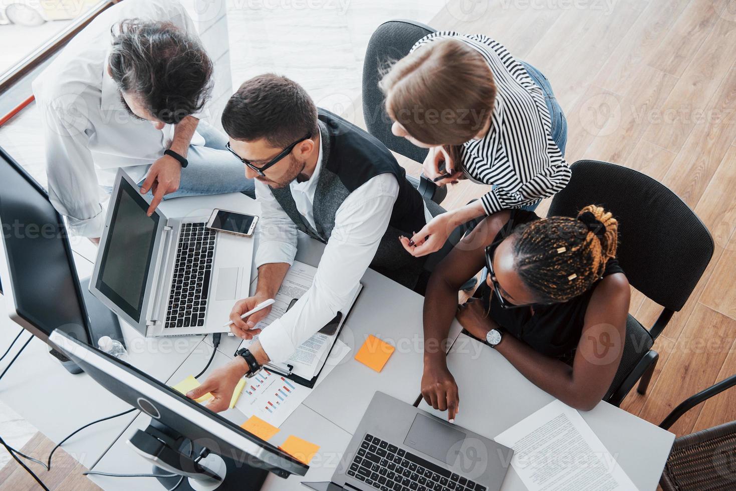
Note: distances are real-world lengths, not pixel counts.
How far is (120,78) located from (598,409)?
5.61 feet

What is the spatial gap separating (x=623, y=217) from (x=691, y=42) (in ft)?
8.30

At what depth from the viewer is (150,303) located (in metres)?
1.62

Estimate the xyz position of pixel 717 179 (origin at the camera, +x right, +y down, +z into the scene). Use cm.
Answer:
(197, -37, 289)

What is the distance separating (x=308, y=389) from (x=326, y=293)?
0.29 m

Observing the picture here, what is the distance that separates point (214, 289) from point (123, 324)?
313mm

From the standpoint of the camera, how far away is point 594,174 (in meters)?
1.69

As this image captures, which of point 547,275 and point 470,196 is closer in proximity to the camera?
point 547,275

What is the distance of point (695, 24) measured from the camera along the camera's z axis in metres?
3.52

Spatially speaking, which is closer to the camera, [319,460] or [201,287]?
[319,460]

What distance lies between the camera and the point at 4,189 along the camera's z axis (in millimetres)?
1322

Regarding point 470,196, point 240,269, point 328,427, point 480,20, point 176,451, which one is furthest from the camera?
point 480,20

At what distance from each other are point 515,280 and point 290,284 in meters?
0.75

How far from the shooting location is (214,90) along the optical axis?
125 inches

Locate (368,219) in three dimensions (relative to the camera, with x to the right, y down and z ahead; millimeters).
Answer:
(0, -76, 1520)

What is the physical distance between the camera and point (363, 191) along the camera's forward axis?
1.52 meters

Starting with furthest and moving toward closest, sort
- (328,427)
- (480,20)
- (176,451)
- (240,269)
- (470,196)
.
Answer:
(480,20)
(470,196)
(240,269)
(328,427)
(176,451)

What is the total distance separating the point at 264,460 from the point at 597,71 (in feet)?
10.7

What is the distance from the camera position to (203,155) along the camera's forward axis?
211 cm

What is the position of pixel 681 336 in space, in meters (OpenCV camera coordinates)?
(1.49, 0.43, 2.43)

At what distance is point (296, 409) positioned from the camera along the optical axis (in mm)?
1479

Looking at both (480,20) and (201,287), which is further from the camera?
(480,20)

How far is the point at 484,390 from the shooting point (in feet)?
4.93
